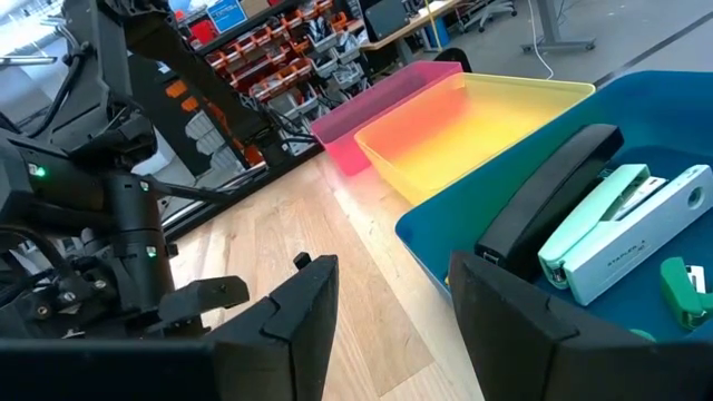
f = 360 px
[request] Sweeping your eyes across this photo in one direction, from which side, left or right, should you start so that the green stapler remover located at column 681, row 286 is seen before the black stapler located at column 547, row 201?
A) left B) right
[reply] B)
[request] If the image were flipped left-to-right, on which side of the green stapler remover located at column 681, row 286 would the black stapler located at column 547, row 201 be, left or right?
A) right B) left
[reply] A)
